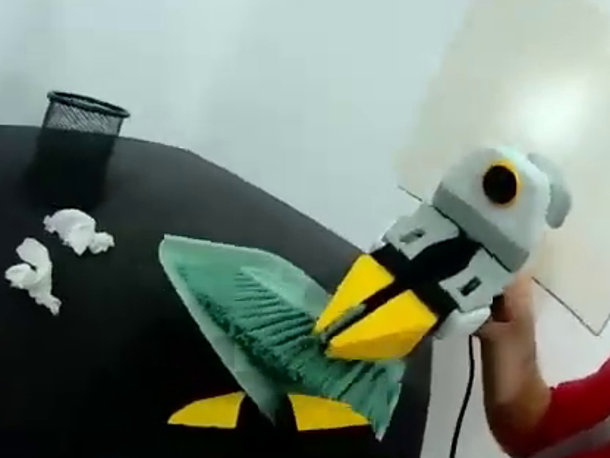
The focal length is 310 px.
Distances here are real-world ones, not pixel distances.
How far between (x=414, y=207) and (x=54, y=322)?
0.589 m

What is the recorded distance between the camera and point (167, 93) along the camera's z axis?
2.100ft

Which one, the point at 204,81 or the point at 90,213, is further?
the point at 204,81

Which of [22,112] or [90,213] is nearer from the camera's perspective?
[90,213]

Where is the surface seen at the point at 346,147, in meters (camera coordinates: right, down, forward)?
(0.090, -0.171, 0.634)

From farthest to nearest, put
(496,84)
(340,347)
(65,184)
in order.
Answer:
(496,84) → (65,184) → (340,347)

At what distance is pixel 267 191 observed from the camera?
71.1cm

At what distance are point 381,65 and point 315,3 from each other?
0.256 m

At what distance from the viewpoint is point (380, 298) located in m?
0.135

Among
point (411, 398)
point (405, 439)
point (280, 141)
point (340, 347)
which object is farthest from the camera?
point (280, 141)

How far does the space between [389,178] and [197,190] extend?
368 mm

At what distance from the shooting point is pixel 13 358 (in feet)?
0.264

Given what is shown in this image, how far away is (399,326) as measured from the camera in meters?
0.120

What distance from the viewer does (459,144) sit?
0.540 meters

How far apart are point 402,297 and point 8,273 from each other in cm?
20.1

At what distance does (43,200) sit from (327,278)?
322 mm

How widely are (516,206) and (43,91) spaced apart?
0.679 m

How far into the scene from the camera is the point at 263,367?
123mm

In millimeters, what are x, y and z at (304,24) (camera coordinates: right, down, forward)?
(14, -510, 652)

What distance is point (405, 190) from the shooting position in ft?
1.940

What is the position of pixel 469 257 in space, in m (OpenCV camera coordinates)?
(0.104, 0.016, 0.174)

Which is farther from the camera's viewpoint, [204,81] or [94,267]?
[204,81]

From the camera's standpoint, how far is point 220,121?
0.758m
